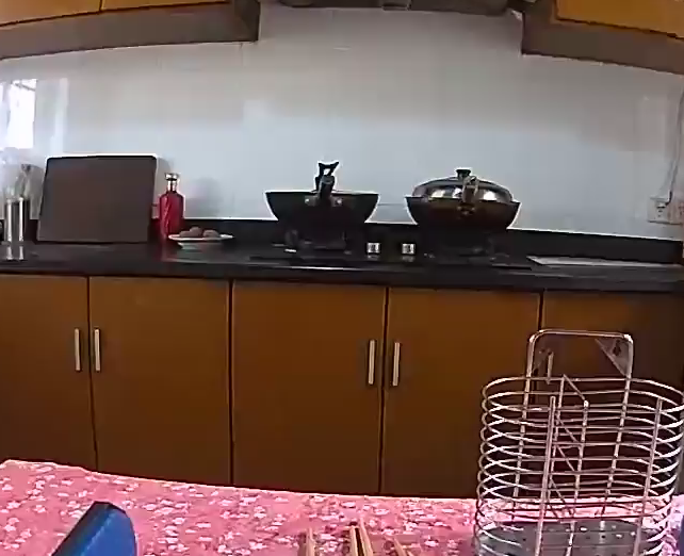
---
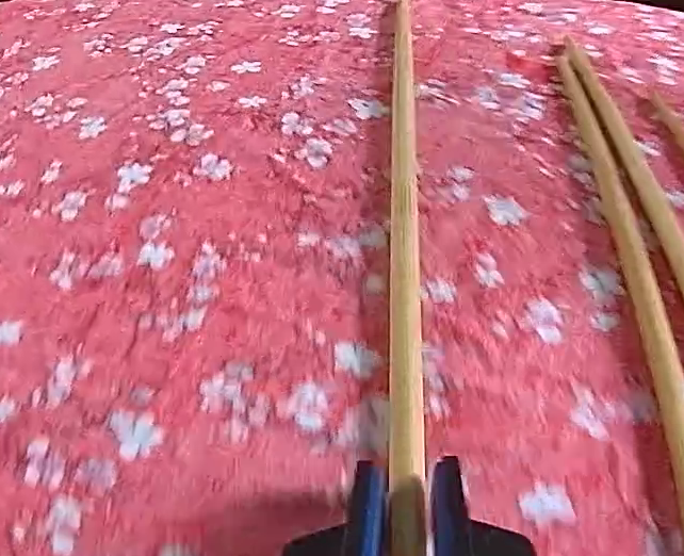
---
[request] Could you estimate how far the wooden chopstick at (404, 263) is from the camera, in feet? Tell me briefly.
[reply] Close to 0.5 ft.
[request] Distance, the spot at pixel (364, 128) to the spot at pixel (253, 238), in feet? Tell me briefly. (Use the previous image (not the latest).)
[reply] 1.6 ft or so.
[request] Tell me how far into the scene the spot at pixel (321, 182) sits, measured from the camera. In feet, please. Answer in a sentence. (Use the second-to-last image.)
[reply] I'd estimate 5.8 ft.
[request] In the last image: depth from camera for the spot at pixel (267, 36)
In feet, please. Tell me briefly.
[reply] Somewhere near 0.8 ft.
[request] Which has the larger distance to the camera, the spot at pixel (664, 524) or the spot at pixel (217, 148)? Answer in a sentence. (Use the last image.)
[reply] That would be the spot at pixel (217, 148).
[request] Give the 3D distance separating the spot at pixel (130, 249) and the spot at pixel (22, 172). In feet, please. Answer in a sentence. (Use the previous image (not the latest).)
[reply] I get 2.0 ft.
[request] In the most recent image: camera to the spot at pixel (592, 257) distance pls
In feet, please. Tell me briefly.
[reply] Estimated at 0.6 ft.
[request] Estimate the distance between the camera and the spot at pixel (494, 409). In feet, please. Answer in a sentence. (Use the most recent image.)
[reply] It's about 0.5 ft away.
